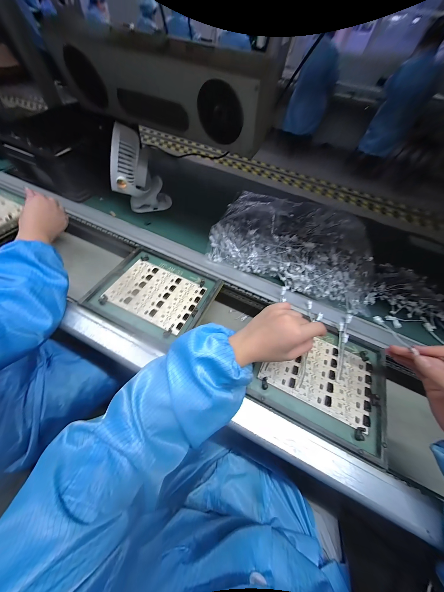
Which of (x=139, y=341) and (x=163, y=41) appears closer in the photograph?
(x=139, y=341)

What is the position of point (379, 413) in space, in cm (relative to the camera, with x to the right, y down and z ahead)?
(26.5, 19.8, 31.5)

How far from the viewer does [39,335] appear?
0.317 meters

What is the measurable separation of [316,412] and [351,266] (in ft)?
1.021

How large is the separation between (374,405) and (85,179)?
866mm

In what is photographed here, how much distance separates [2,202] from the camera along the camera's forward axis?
1.789 feet

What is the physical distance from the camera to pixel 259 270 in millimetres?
454

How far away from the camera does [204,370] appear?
258 mm

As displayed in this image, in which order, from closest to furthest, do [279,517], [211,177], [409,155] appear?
[279,517] < [211,177] < [409,155]

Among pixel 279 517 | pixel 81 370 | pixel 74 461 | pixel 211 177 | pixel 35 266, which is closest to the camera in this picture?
pixel 74 461

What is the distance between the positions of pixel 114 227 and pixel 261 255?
0.414m

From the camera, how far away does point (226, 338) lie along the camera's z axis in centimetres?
28.0

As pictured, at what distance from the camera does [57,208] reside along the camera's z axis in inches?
17.86

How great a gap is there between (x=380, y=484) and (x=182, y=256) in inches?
21.39

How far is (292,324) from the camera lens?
0.257 metres

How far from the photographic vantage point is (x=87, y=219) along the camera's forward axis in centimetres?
53.7

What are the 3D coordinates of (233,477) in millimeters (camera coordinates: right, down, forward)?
(25, 397, 408)

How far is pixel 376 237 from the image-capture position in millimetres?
704

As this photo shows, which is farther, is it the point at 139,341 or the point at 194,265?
the point at 194,265

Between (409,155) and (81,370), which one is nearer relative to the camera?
(81,370)

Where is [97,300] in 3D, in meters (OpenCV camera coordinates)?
(-0.265, 0.009, 0.397)

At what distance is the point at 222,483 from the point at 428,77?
2552mm

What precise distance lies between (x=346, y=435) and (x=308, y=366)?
11.3 cm
